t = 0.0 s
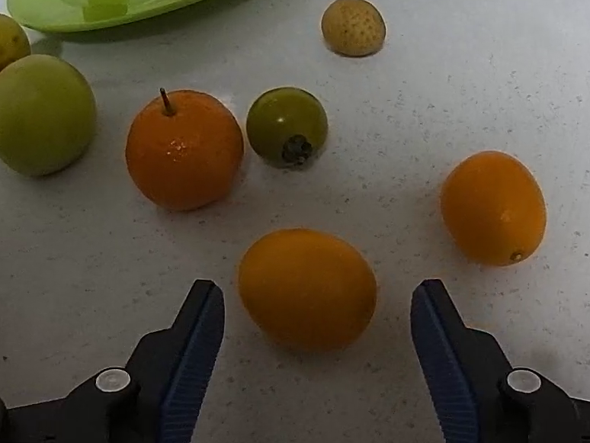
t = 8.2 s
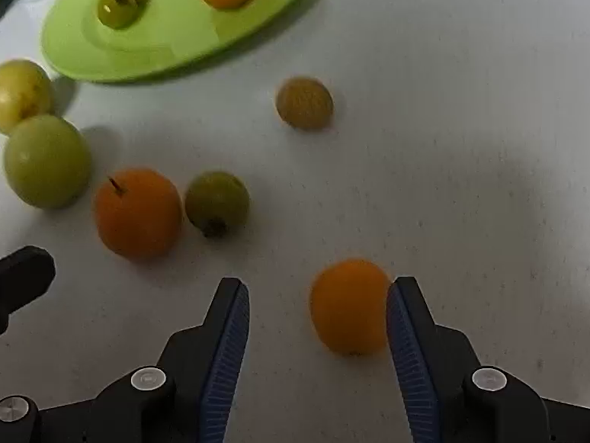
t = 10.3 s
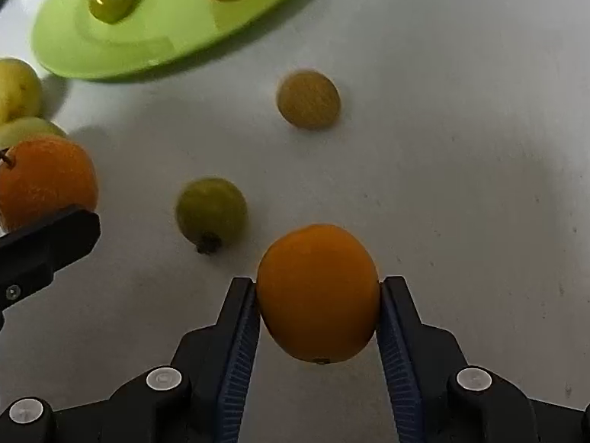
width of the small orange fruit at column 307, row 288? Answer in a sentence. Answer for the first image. My estimate is 37 mm.
